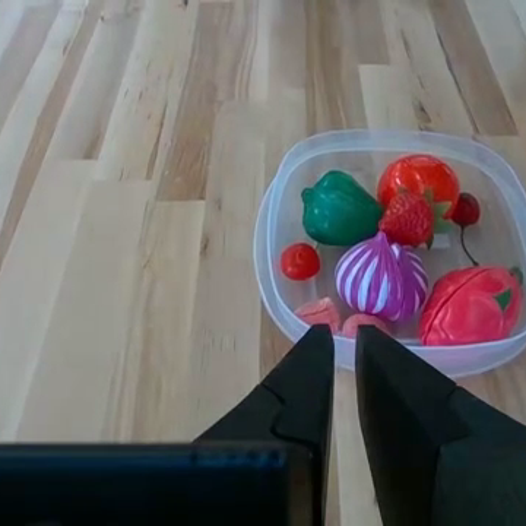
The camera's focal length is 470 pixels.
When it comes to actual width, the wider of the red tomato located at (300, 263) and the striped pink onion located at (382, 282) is the striped pink onion.
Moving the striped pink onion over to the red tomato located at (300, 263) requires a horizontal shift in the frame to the left.
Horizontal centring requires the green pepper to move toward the left.
